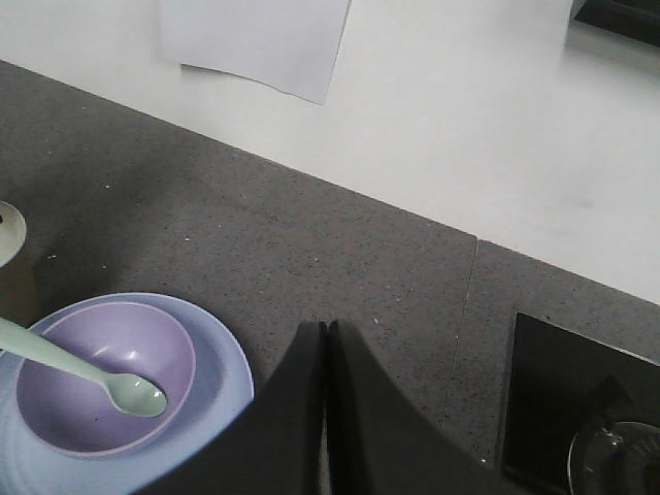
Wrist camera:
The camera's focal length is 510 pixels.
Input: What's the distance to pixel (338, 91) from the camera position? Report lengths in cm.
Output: 60.4 cm.
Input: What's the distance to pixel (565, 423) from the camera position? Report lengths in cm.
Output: 50.3 cm.
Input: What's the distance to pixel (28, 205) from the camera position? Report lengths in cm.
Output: 58.2 cm.
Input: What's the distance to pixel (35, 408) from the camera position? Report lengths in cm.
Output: 39.3 cm.
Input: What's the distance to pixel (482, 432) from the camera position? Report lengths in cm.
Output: 48.7 cm.
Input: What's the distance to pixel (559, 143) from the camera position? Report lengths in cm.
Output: 55.4 cm.
